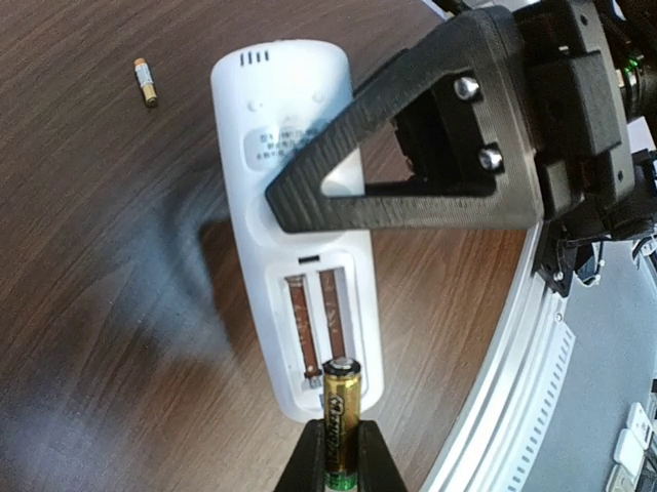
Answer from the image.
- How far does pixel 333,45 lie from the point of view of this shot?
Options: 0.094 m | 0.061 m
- 0.094 m
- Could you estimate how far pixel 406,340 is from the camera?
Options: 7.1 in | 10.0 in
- 10.0 in
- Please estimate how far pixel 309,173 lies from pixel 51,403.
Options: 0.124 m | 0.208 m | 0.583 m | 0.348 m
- 0.208 m
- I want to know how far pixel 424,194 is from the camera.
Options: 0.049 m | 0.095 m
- 0.095 m
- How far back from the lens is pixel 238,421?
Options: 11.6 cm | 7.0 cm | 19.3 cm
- 19.3 cm
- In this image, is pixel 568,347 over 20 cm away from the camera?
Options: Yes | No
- Yes
